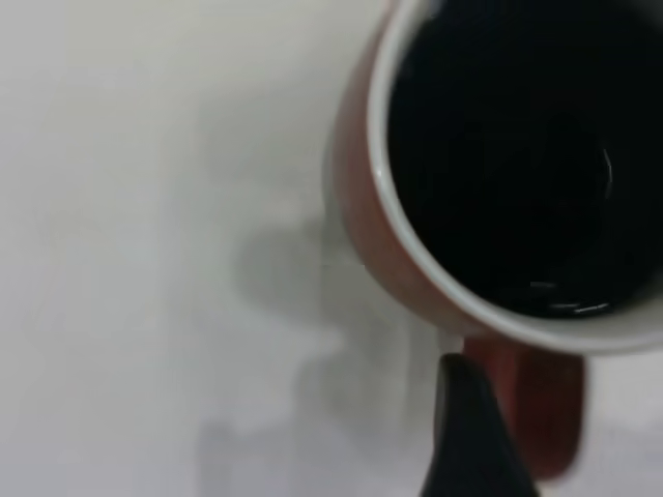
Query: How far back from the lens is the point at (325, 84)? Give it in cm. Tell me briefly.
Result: Maybe 21.9 cm.
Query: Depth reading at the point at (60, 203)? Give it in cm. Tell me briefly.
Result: 22.4 cm or so.
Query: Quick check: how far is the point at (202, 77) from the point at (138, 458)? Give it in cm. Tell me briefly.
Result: I'd say 13.7 cm.
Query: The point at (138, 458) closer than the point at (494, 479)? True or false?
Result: False.
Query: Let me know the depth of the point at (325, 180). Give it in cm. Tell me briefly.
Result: Close to 22.0 cm.
